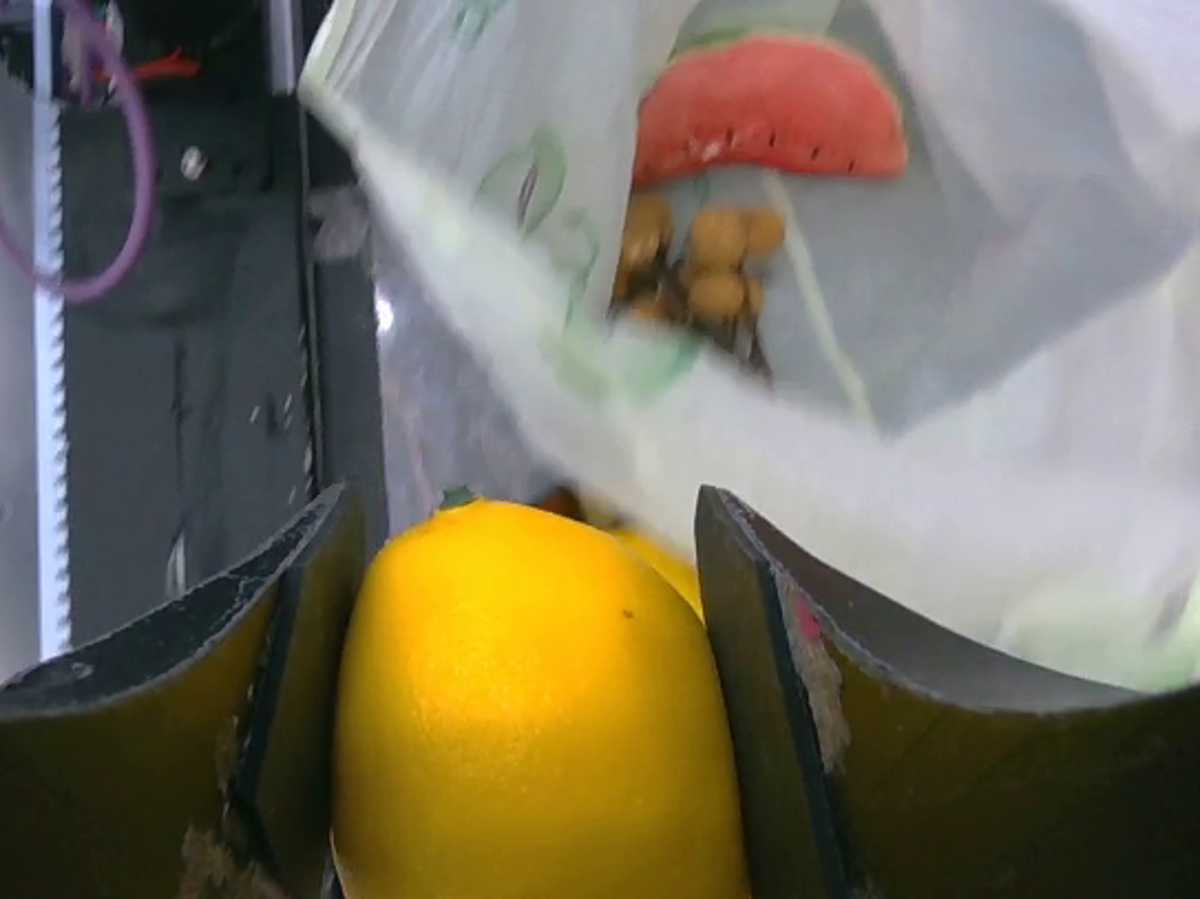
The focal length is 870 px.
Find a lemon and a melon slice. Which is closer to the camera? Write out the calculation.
Lemon: at (535, 758), depth ≈ 10.3 cm
Melon slice: at (785, 102), depth ≈ 39.0 cm
Depths: 10.3 < 39.0
Closer: lemon
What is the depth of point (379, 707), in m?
0.109
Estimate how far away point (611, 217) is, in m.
0.311
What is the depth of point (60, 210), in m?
0.414
